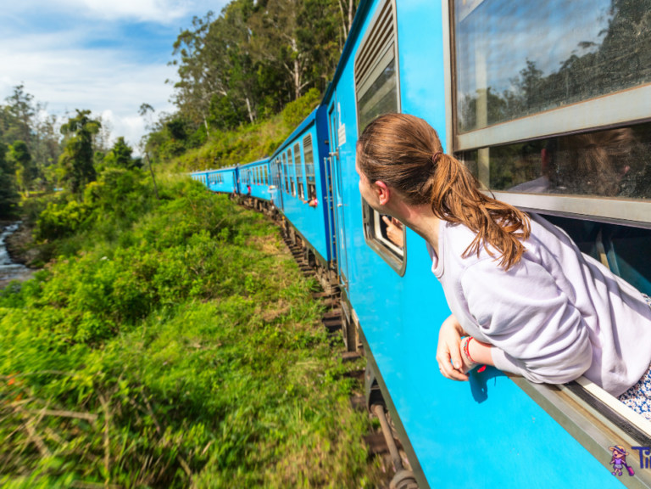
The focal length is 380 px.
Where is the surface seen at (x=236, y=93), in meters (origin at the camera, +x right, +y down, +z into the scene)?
(-10.35, -17.52, 44.57)

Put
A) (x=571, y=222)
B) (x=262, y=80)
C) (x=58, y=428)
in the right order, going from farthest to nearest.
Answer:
(x=262, y=80), (x=58, y=428), (x=571, y=222)

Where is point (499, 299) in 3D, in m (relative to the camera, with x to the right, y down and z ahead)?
(0.40, 0.13, 0.86)

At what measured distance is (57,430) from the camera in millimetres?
2633

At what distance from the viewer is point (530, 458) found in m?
1.00

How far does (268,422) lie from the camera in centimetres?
351

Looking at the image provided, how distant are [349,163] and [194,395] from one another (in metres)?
2.62

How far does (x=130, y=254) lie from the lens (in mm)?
9066

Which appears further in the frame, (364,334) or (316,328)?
(316,328)

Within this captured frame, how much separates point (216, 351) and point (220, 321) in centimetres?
101

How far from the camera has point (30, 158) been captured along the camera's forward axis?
57.1 meters

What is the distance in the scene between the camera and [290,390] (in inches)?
157

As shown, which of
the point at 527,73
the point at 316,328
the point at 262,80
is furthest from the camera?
the point at 262,80

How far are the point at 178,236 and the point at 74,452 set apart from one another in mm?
8781

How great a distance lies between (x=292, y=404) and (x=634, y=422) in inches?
133

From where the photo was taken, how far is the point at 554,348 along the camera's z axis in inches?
32.9

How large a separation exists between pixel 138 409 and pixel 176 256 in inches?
249

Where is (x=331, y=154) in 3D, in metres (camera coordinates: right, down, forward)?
(0.08, -1.05, 4.40)

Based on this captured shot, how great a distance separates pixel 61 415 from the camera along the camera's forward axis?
8.87 feet

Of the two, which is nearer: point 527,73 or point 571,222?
point 527,73

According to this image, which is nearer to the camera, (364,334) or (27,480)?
(27,480)

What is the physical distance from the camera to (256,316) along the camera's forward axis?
6.03 meters

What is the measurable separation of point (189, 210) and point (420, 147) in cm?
1188
